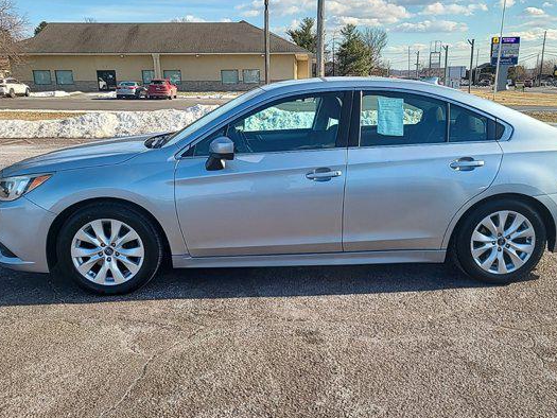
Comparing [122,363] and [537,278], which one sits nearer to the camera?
[122,363]

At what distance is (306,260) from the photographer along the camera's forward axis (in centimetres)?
403

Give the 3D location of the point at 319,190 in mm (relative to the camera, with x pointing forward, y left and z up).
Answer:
(3818, -325, 145)

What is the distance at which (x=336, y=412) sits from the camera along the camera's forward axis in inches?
102

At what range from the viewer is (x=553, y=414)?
2.53m

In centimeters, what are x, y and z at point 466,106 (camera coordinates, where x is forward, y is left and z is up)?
(402, -157, 85)

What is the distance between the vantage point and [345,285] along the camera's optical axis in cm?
420

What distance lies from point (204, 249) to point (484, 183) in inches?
91.6

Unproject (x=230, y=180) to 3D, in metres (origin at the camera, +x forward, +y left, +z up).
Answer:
(3.82, 0.37, 0.22)

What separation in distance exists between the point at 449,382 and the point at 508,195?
1.87 meters

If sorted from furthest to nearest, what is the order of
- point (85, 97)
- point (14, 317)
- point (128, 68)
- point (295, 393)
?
1. point (128, 68)
2. point (85, 97)
3. point (14, 317)
4. point (295, 393)

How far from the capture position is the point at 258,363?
305 cm

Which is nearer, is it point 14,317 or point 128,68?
point 14,317

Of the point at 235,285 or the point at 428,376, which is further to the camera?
the point at 235,285

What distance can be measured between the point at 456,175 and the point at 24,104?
34749 millimetres

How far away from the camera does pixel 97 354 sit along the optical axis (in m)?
3.20

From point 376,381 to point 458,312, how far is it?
1.17 meters

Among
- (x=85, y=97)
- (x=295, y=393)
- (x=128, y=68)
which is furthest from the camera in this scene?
(x=128, y=68)

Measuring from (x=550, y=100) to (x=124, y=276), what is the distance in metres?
45.4

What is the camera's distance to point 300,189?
3.81 m

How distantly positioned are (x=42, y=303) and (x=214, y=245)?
1.41 meters

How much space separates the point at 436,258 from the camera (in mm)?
4084

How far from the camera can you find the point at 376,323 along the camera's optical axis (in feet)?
11.6
